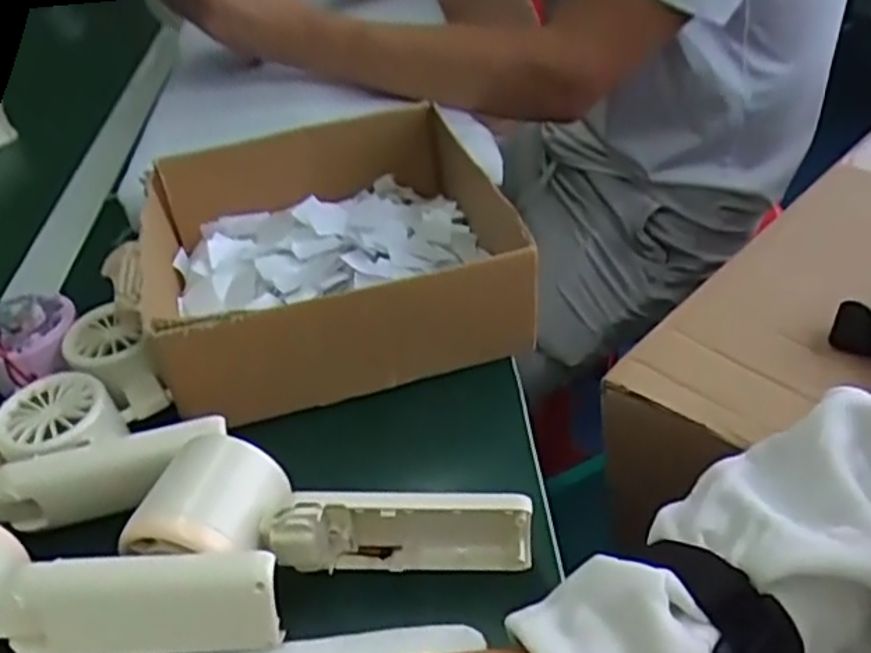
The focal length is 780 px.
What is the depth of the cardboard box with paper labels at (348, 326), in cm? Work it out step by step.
Edges: (140, 314), (528, 229)
True size ≈ 24.2 cm
Size in pixels = √((528 - 140)² + (314 - 229)²) = 397 px
Depth = focal length · true size / size in pixels = 780 · 24.2 / 397 = 47.5 cm
